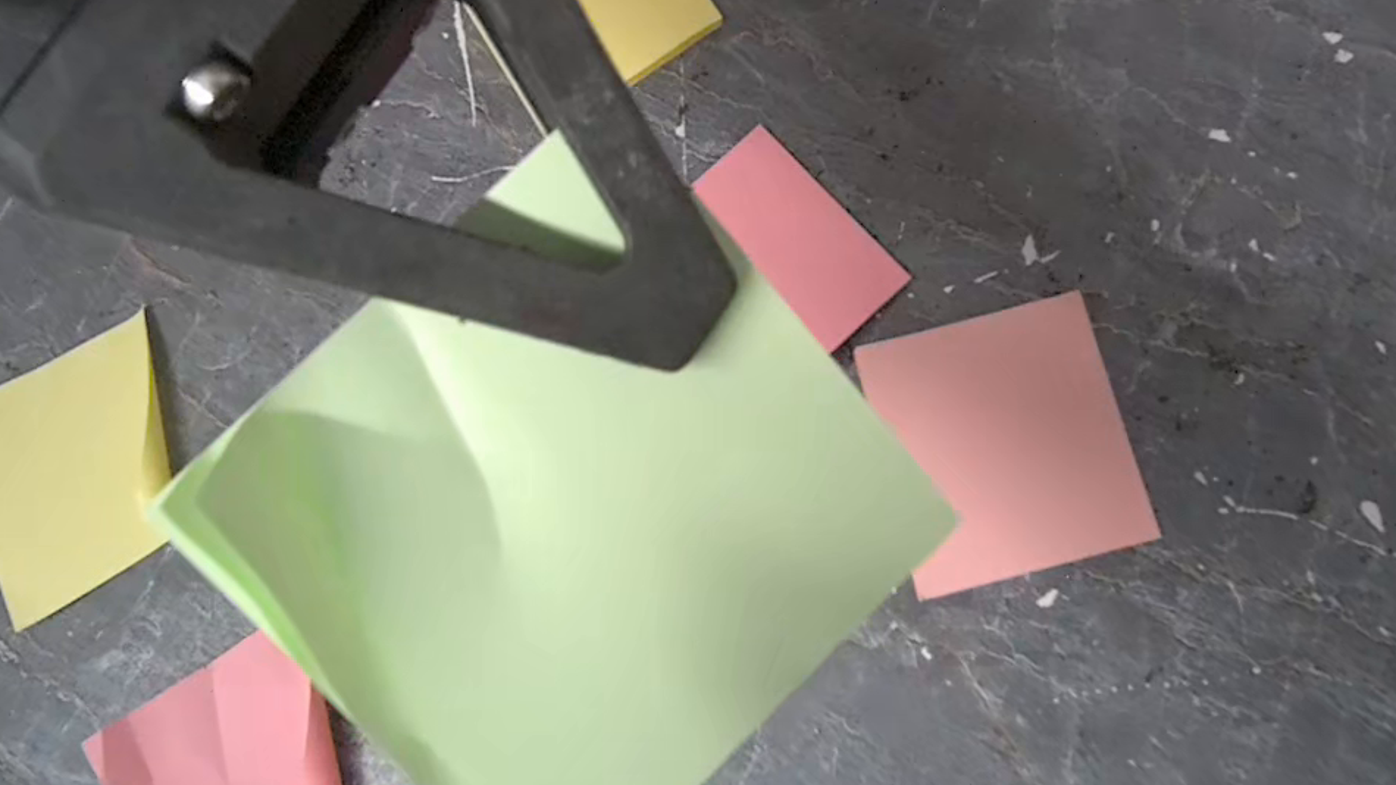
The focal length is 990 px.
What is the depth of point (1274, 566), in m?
0.30
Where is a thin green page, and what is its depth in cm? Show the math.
Pixel: (560, 551)
Edges: (353, 720), (778, 295)
Size in pixels = √((778 - 353)² + (720 - 295)²) = 601 px
True size ≈ 7.6 cm
Distance = focal length · true size / size in pixels = 990 · 7.6 / 601 = 12.5 cm
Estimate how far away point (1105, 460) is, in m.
0.31
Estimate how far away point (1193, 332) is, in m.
0.32
